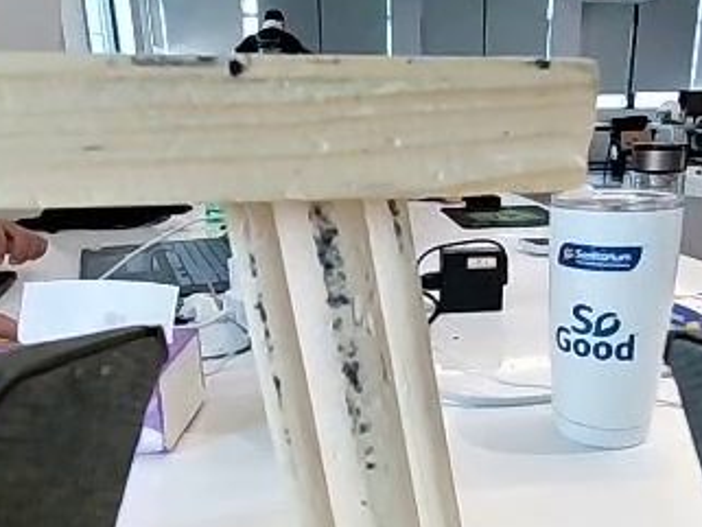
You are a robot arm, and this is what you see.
In terms of depth, which comes first from the camera: pixel column 493, row 348 or pixel column 117, row 464? Tell me briefly.
Closer: pixel column 117, row 464
Pixel column 108, row 307 farther than pixel column 633, row 361 by (centimetres)? Tell me briefly.
My estimate is 7.1 cm.
Find the distance between pixel column 696, row 298 and the camera. I need it in centimetres. Tell me briefly.
Roughly 68.4 cm.
Quick one: depth of pixel column 606, row 399 (centimetres)? Tell me briefly.
I'd estimate 42.4 cm.
Estimate depth: pixel column 123, row 359. I need it in centimetres. Tell me briefly.
Approximately 9.1 cm.
